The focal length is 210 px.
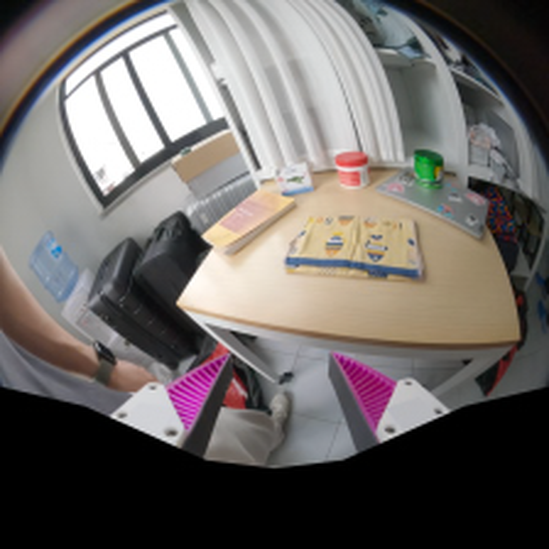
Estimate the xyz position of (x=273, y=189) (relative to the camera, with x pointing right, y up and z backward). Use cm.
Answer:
(-0.5, 28.5, -69.0)

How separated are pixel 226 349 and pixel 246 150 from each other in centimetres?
94.3

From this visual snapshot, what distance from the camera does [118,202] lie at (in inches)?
38.30

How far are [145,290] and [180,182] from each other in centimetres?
64.1

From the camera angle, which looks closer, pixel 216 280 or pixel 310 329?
pixel 310 329

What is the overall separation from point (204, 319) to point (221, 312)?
9.1 centimetres

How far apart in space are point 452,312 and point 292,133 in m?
0.63

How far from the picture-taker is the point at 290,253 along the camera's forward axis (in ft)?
1.39

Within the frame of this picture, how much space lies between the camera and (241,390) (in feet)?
2.99

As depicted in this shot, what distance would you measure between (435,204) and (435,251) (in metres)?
0.15

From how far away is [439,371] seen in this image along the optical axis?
0.64 meters

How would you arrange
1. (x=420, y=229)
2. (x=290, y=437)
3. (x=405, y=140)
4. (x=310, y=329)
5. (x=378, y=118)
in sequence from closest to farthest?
(x=310, y=329) < (x=420, y=229) < (x=378, y=118) < (x=405, y=140) < (x=290, y=437)

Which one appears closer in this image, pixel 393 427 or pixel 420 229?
pixel 393 427

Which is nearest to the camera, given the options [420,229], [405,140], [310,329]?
[310,329]

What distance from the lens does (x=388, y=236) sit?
0.37 meters

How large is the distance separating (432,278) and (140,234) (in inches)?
55.65

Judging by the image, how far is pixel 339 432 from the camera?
67.7cm

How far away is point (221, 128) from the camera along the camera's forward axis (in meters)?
1.06

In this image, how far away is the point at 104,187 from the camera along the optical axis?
951 mm

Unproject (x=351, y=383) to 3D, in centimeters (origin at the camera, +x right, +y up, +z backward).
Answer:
(4.3, -6.2, -10.4)

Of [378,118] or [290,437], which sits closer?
[378,118]

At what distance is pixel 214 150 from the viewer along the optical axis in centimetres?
82.3

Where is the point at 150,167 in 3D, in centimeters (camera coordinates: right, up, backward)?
(-76.0, 64.9, -102.8)
